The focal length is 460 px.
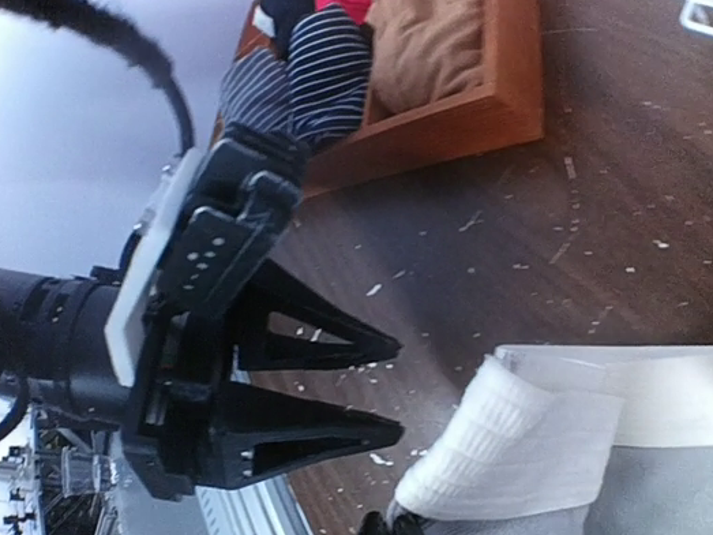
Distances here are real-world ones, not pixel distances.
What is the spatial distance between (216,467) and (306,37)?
9.82 inches

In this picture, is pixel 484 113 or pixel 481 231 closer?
pixel 484 113

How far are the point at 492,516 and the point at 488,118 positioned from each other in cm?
18.0

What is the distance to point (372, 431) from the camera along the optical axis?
17.0cm

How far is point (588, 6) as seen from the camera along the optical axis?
0.212m

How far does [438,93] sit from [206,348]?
162mm

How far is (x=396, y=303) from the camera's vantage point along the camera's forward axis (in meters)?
0.278

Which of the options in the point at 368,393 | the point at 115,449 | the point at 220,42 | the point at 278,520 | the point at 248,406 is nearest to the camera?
the point at 248,406

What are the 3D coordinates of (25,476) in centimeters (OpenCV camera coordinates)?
(-233.1, 141.4, 242.8)

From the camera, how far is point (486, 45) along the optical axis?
199 millimetres

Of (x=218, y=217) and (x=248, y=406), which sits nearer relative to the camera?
(x=218, y=217)

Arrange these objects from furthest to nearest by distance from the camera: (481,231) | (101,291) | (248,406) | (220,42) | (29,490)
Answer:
(29,490), (220,42), (481,231), (101,291), (248,406)

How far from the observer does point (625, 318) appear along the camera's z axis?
0.570ft

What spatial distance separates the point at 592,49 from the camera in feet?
0.679

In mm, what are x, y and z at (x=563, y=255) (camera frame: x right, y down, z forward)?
(97, -6, 202)

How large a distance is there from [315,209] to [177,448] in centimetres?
24.9

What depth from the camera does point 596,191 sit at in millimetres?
195

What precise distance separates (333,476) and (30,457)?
3.402 m

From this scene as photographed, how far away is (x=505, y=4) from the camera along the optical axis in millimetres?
208

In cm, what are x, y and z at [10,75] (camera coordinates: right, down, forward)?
(-44.4, -24.6, 44.4)

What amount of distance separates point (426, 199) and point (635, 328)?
14.8 centimetres

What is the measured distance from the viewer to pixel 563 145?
0.697 ft

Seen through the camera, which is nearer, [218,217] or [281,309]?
[218,217]
